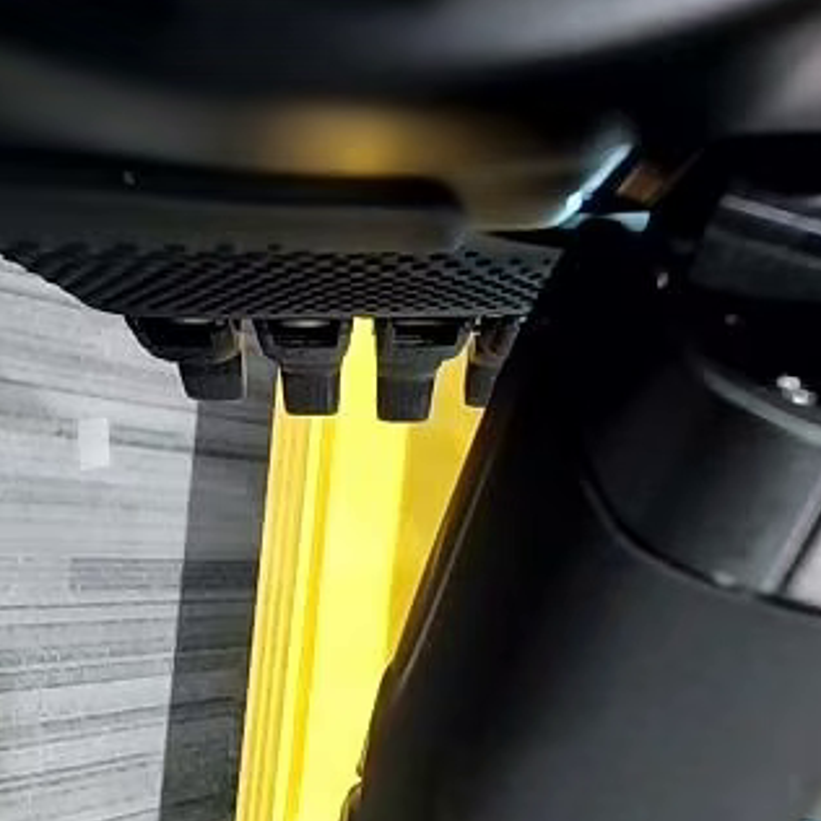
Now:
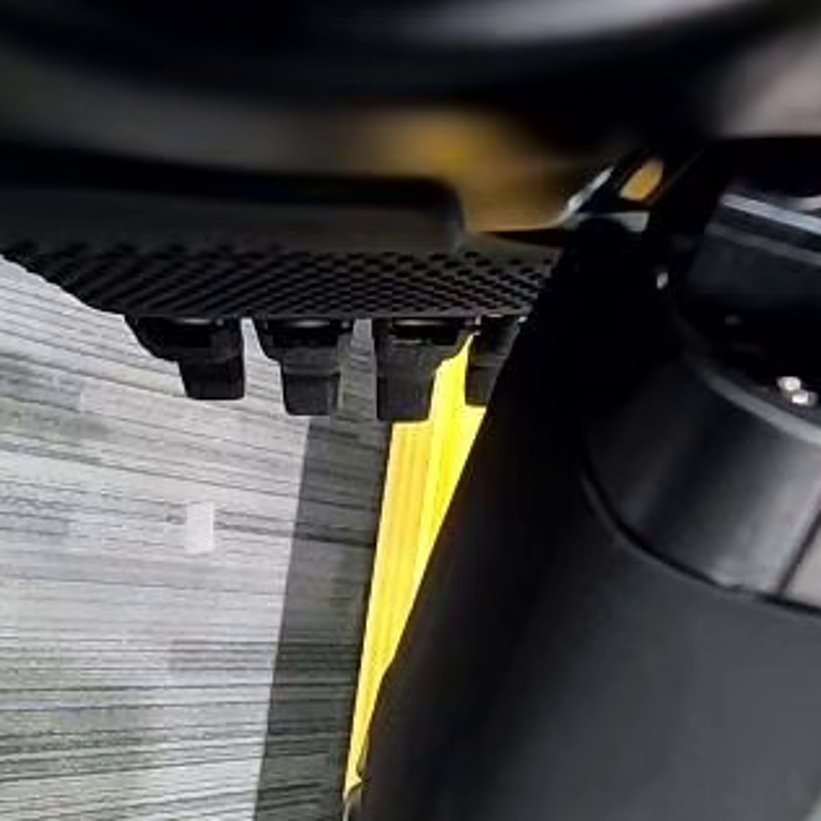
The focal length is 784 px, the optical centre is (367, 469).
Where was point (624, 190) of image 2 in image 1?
on the gripper
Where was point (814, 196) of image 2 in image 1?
on the gripper
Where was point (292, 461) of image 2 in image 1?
hidden
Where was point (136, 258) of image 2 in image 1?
on the gripper
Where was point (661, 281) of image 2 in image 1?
on the gripper
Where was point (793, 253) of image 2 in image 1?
on the gripper
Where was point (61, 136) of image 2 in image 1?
on the gripper
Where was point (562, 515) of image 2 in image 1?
on the gripper
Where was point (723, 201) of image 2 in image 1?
on the gripper
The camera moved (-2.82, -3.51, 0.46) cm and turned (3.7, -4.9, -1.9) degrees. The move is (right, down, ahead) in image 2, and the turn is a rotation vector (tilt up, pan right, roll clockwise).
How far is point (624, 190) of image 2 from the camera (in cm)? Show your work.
Same point in image 1: it moves with the camera, so can't triangulate
Depth: about 6.4 cm
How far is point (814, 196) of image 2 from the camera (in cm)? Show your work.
Same point in image 1: it moves with the camera, so can't triangulate
Depth: about 6.3 cm
